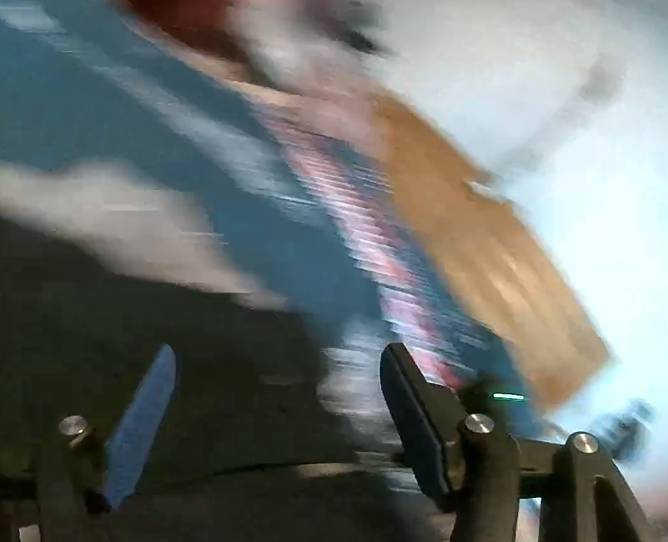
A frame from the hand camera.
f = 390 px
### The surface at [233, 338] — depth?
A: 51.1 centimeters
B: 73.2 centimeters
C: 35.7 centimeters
C: 35.7 centimeters

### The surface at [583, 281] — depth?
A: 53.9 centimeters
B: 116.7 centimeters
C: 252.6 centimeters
B: 116.7 centimeters

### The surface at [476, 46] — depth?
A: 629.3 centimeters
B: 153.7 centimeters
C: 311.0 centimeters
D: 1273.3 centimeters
B: 153.7 centimeters

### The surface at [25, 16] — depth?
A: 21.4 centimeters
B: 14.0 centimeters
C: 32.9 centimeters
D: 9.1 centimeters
C: 32.9 centimeters

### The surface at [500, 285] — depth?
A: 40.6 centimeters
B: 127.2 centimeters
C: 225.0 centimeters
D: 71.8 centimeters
B: 127.2 centimeters

